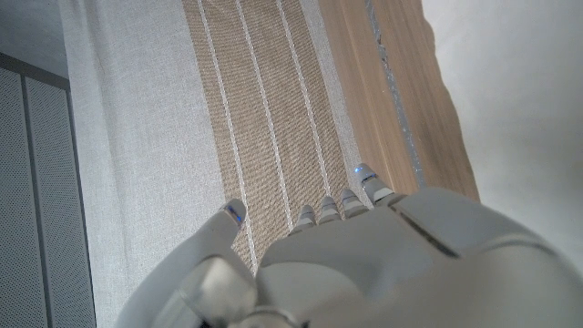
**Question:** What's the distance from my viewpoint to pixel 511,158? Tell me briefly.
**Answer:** Estimated at 11.9 centimetres.

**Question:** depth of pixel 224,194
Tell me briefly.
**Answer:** About 55.1 centimetres from the camera.

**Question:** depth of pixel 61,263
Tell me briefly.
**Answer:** Roughly 105.6 centimetres from the viewpoint.

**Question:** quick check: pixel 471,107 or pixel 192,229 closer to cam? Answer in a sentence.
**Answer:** That's pixel 471,107.

